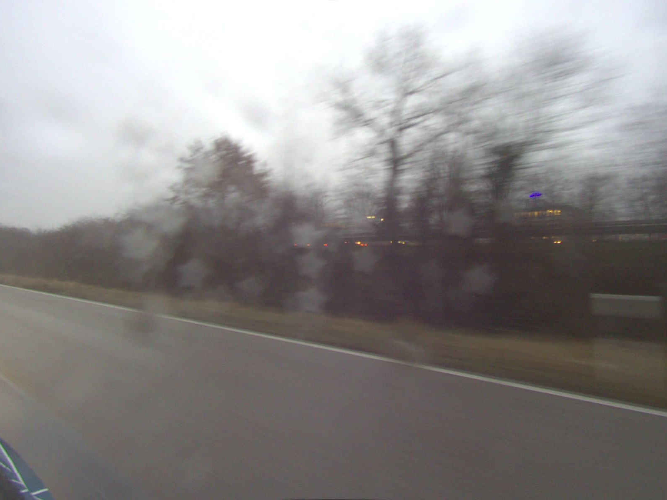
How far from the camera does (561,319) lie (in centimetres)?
849

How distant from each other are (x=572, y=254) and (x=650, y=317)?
1.67 metres

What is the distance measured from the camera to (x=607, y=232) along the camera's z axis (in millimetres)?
8342

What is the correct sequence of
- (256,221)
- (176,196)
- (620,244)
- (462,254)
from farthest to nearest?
(176,196) → (256,221) → (462,254) → (620,244)

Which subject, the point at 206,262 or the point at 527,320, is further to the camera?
the point at 206,262

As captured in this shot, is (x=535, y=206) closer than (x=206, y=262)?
Yes

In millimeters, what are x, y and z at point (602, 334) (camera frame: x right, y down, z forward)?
(5134, 1567, 7917)

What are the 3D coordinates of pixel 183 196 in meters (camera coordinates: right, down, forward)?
(-7.10, -2.49, 19.73)

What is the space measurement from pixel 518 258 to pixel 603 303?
191 centimetres

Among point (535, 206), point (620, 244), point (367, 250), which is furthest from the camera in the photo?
point (367, 250)

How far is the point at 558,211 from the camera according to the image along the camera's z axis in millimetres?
8569

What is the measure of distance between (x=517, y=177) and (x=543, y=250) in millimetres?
2619

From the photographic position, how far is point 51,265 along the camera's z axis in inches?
1281

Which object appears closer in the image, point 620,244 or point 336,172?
point 620,244

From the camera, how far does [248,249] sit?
16586 millimetres

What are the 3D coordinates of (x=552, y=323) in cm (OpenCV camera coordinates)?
(439, 145, 835)

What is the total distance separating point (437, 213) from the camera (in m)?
11.0

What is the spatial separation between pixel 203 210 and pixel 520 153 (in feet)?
45.5

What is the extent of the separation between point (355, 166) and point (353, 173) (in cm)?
383

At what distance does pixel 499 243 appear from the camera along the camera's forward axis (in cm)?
924

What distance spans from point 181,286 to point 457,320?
12983 mm

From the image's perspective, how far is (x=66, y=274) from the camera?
2490cm

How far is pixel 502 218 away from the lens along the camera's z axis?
9507 mm
